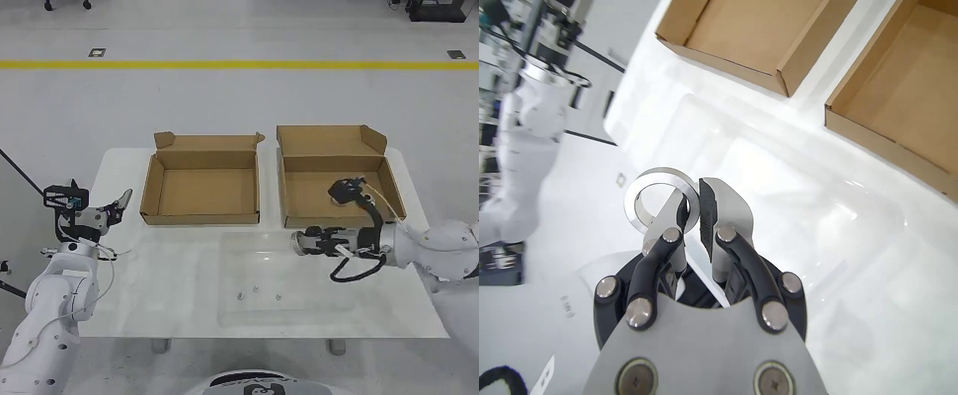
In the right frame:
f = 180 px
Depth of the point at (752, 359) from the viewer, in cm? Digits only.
4.8
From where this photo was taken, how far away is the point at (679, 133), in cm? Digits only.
41.0
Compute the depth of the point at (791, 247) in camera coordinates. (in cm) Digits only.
26.3
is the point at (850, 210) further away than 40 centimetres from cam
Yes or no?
No.
